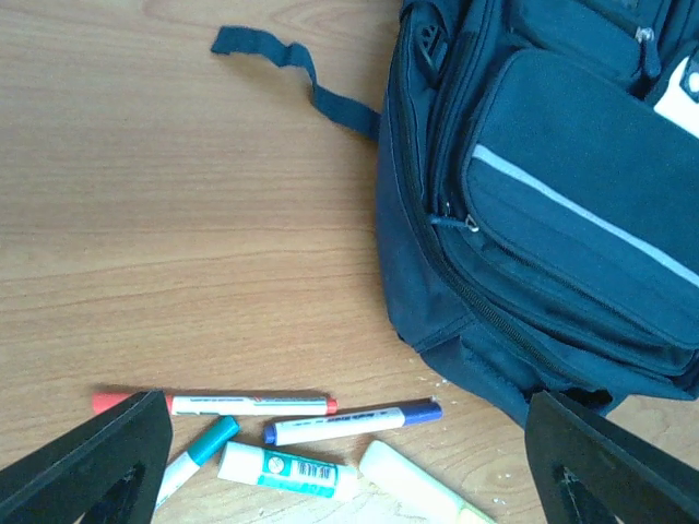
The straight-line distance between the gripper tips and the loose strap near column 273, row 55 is 300 mm.
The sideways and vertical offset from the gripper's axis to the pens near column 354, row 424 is 4 mm to the right and 138 mm down.
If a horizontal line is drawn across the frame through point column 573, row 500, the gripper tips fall above it.
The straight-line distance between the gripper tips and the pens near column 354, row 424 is 192 mm.
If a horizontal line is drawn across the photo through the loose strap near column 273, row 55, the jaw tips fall below it.
